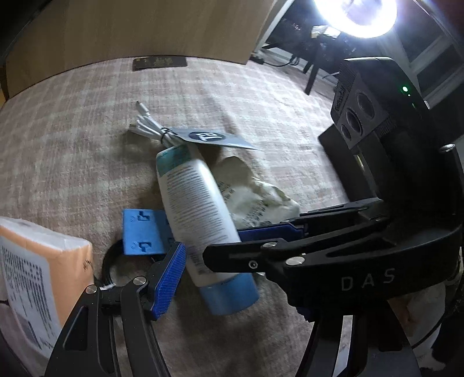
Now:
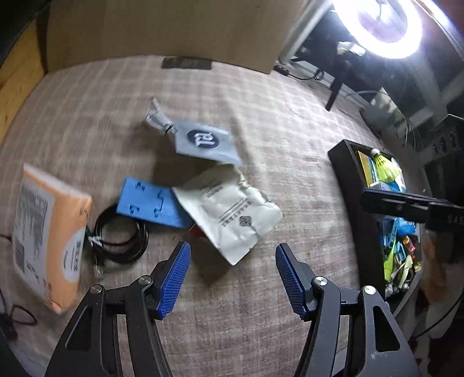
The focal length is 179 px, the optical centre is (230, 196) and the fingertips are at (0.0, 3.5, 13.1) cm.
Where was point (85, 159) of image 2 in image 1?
[67, 191]
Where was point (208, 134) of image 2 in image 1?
[210, 132]
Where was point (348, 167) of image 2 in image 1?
[342, 150]
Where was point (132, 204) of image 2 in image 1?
[140, 239]
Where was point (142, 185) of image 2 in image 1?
[146, 214]
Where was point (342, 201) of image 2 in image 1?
[340, 185]
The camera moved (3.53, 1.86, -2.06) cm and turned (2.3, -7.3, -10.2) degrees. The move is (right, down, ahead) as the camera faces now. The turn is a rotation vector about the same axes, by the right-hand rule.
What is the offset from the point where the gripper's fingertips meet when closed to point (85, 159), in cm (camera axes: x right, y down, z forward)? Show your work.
Match in image 1: (67, 191)
Lens distortion: large, but it has little effect on this depth
With the camera's turn undone = (67, 191) rotated by (-2.3, 7.3, 10.2) degrees = (107, 174)
Disparity in x = 107 - 85 = 22 px
Pixels from centre = 107 - 230 = -123 px
Depth = (focal length * move right - pixels from centre * move ahead) / disparity = (179 * 3.53 - (-123) * (-2.06)) / 22 = (631.87 - 253.38) / 22 = 378.49 / 22 = 17.2 cm
Right of the camera ≈ -18.8 cm
Down from the camera ≈ -4.9 cm
Offset = (right, down, depth) - fingertips = (-18.8, -4.9, 17.2) - (0.0, 3.5, 13.1) = (-18.8, -8.4, 4.1) cm
Is that point where the fingertips would close? no
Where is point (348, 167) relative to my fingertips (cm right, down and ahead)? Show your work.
Match in image 1: (342, 150)
Lens distortion: large, but it has little effect on this depth
With the camera's turn undone = (342, 150) rotated by (-2.3, 7.3, 10.2) degrees = (382, 178)
Disparity in x = 382 - 348 = 34 px
Pixels from centre = 382 - 230 = 152 px
Depth = (focal length * move right - pixels from centre * move ahead) / disparity = (179 * 3.53 - 152 * (-2.06)) / 34 = (631.87 - (-313.12)) / 34 = 944.99 / 34 = 27.8 cm
Right of the camera ≈ 21.9 cm
Down from the camera ≈ -5.4 cm
Offset = (right, down, depth) - fingertips = (21.9, -5.4, 27.8) - (0.0, 3.5, 13.1) = (21.9, -8.9, 14.7) cm
Is that point where the fingertips would close? no
